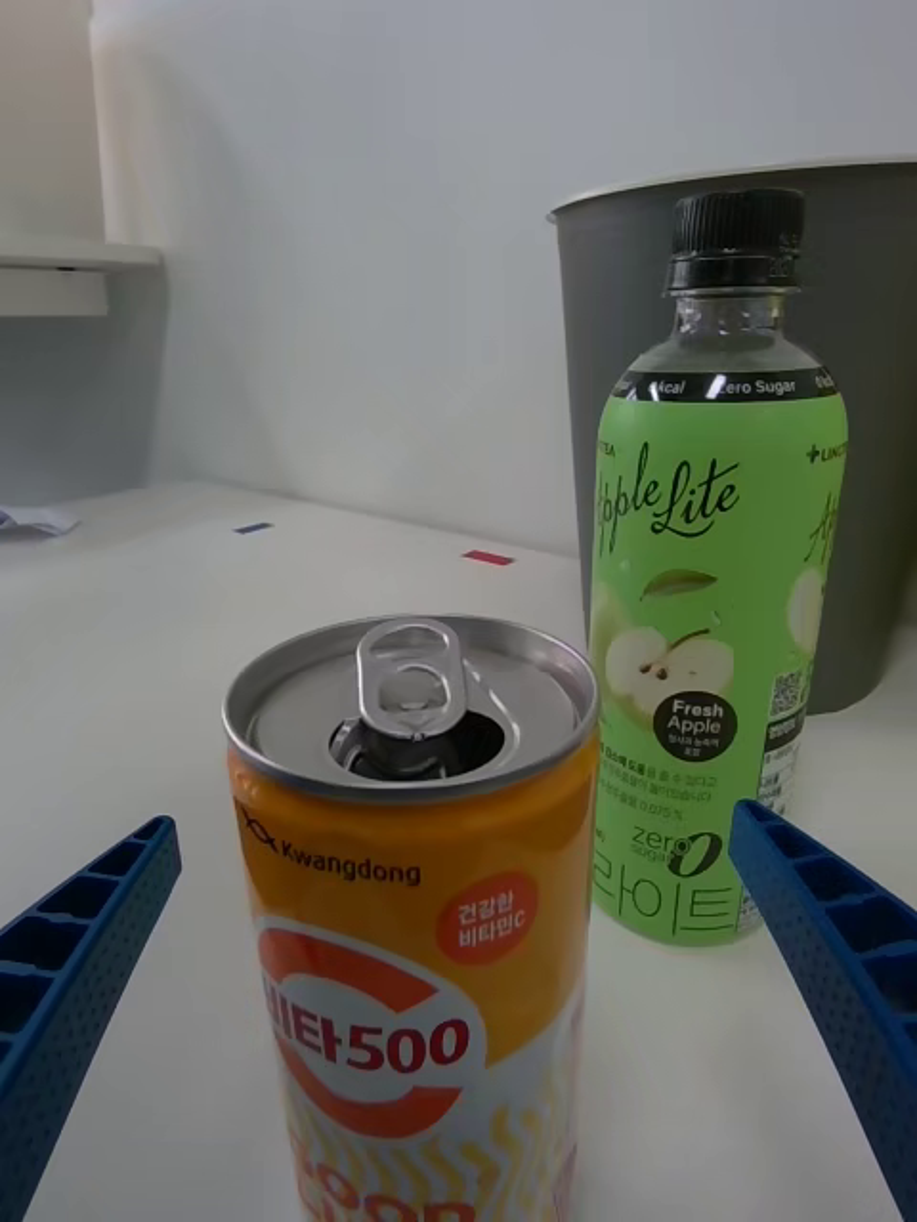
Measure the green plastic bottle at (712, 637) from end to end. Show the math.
Physical size ≈ 20.4 cm
Edge pixels: (697, 945), (734, 192)
Size in pixels = sqrt((734 - 697)^2 + (945 - 192)^2) = 754 px
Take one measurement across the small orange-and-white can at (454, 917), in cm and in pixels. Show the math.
Physical size ≈ 4.7 cm
Edge pixels: (253, 917), (587, 917)
Size in pixels = 587 - 253 = 334 px
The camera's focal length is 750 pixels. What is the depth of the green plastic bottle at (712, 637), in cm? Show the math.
Depth = focal length * physical size / size in pixels = 750 * 20.4 / 754 = 20.3 cm
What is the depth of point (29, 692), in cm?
40.2
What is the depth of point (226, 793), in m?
0.310
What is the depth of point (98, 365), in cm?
101.0
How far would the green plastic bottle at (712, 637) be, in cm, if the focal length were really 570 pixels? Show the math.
Depth = focal length * physical size / size in pixels = 570 * 20.4 / 754 = 15.4 cm
